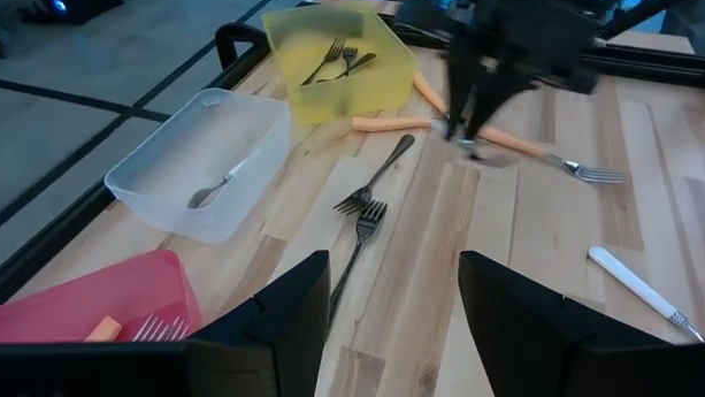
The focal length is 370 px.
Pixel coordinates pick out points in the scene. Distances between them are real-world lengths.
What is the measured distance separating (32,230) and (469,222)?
177.1cm

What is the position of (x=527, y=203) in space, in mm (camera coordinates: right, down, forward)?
(201, 5, 421)

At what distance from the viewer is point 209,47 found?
2447 millimetres

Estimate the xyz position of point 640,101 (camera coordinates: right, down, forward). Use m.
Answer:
(0.434, -0.146, 0.548)

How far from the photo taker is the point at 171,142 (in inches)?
17.56

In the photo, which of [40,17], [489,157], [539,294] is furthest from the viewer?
[40,17]

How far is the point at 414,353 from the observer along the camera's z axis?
0.31m

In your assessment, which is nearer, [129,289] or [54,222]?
[129,289]

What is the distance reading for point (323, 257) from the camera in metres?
0.10

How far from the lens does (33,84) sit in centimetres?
222.4

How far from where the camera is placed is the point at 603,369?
51mm

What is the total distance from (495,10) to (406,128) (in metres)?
0.26

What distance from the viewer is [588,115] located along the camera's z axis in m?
0.53

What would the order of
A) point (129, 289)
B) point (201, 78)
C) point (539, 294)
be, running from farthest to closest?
point (201, 78), point (129, 289), point (539, 294)

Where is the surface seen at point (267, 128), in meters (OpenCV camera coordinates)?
(-0.111, -0.092, 0.492)

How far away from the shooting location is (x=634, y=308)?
0.33m

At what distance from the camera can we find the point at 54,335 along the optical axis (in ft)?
1.03

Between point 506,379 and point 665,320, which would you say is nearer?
point 506,379

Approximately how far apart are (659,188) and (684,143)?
111 millimetres

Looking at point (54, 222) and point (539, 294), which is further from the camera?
point (54, 222)

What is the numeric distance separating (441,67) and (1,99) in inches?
102.91

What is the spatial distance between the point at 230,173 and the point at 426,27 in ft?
0.95

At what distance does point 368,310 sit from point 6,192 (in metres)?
2.01
